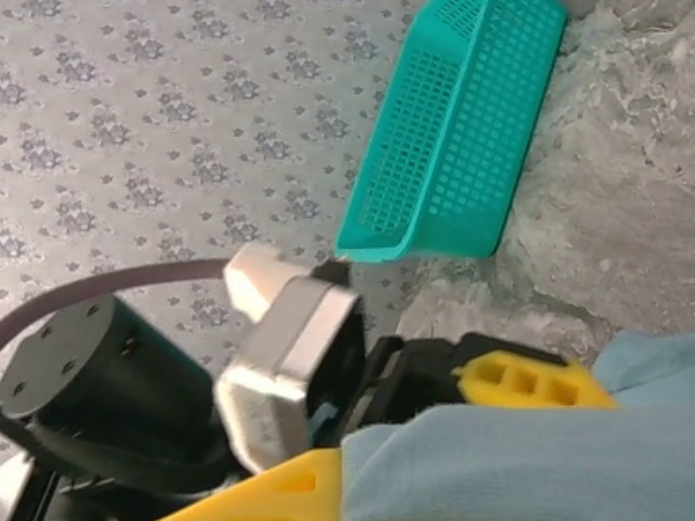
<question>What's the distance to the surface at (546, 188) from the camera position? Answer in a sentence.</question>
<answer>Along the camera's viewing axis, the surface at (546, 188) is 59 centimetres out.</answer>
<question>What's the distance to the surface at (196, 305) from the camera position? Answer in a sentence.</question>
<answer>Along the camera's viewing axis, the surface at (196, 305) is 81 centimetres out.</answer>
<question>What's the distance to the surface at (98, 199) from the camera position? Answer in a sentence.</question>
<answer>Along the camera's viewing axis, the surface at (98, 199) is 78 centimetres out.</answer>
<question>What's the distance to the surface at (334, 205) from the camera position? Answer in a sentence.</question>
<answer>Along the camera's viewing axis, the surface at (334, 205) is 85 centimetres out.</answer>
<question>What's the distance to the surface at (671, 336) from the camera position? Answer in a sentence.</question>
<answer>Along the camera's viewing axis, the surface at (671, 336) is 38 centimetres out.</answer>
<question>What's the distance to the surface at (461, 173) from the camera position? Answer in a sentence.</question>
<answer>Along the camera's viewing axis, the surface at (461, 173) is 60 centimetres out.</answer>
